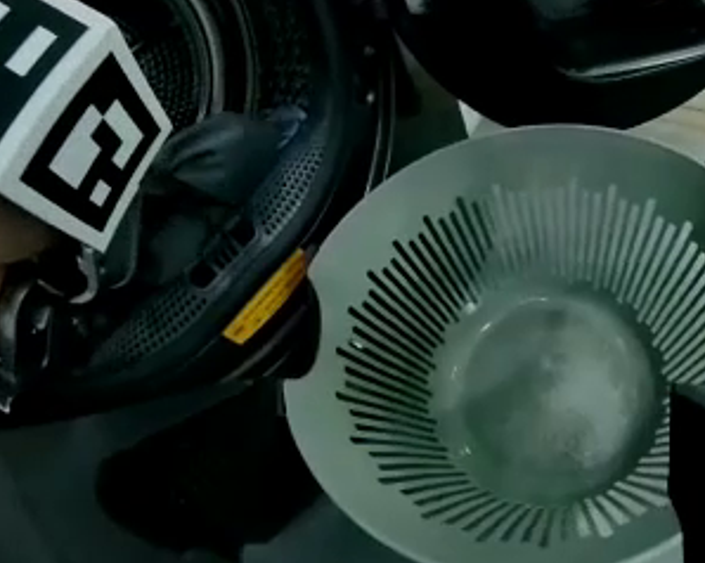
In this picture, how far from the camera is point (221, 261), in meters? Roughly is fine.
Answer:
0.32 meters
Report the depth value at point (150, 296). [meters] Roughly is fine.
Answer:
0.32 meters
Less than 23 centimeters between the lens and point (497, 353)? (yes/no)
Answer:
No
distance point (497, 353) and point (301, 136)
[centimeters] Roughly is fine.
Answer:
37 centimeters
